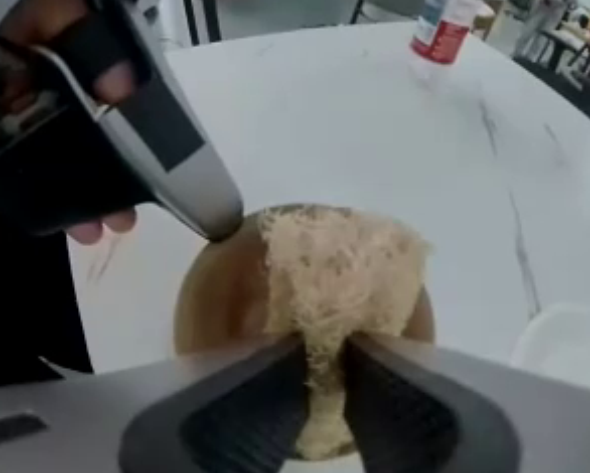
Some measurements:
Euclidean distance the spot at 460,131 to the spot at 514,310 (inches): 7.9
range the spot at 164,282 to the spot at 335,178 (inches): 5.9
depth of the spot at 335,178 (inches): 9.6
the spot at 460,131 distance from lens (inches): 11.5
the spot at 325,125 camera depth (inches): 10.9
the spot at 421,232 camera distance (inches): 8.8
